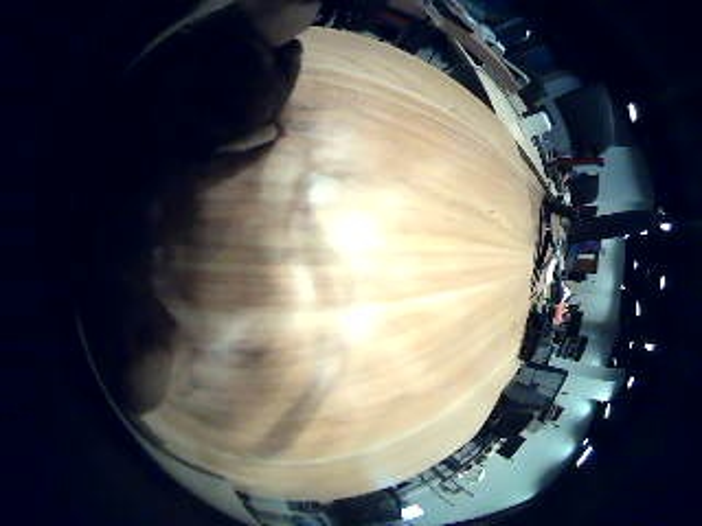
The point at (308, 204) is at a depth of 3.1 inches.
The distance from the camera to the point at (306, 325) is 3.0 inches.
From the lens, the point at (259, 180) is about 2.8 inches away.
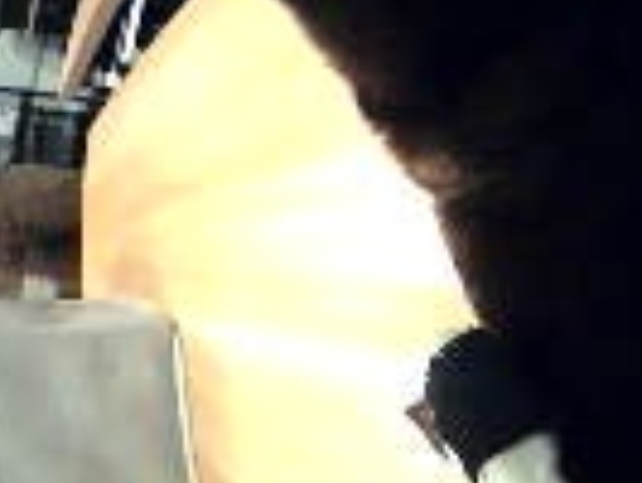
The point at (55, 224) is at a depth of 36.8 inches.
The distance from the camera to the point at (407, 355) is 4.8 inches.
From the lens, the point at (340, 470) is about 5.7 inches away.
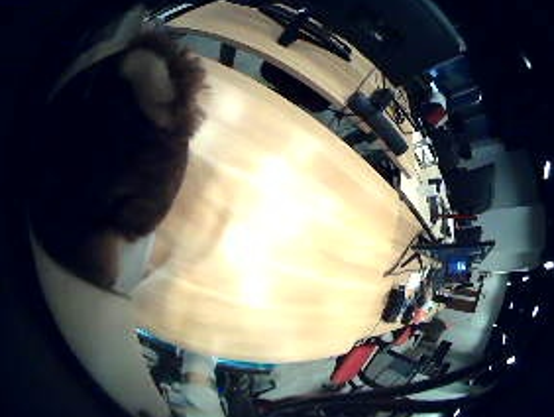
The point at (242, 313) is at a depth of 12.5 inches.
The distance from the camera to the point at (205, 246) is 11.9 inches.
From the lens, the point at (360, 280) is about 17.4 inches away.
